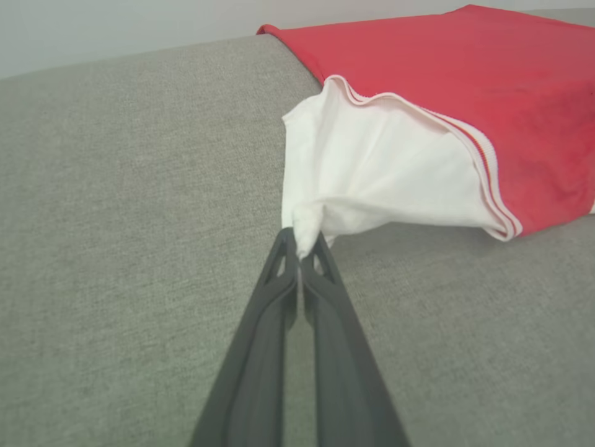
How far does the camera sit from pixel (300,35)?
~31.9cm
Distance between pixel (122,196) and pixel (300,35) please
~25.3cm
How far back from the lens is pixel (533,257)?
~15.9cm
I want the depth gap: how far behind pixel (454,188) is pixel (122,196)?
~4.8cm
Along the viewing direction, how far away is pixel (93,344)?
~14.2cm
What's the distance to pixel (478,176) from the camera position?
~14.2cm
